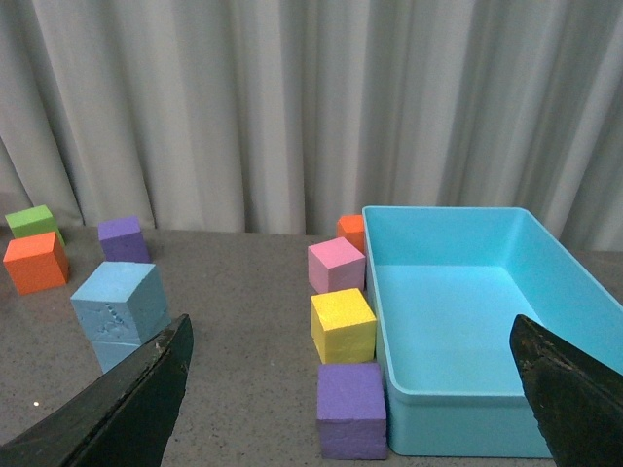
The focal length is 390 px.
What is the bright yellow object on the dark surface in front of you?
A yellow cube
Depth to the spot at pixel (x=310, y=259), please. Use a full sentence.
In this image, the depth of the spot at pixel (x=310, y=259) is roughly 21.3 inches.
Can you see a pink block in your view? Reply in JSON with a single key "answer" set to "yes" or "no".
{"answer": "yes"}
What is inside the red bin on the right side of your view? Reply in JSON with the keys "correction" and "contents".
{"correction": "The bin on the right is light blue, not red.", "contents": "Nothing can be seen inside it."}
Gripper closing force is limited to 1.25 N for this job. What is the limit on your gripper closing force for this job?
My gripper closing force is limited to 1.25 N.
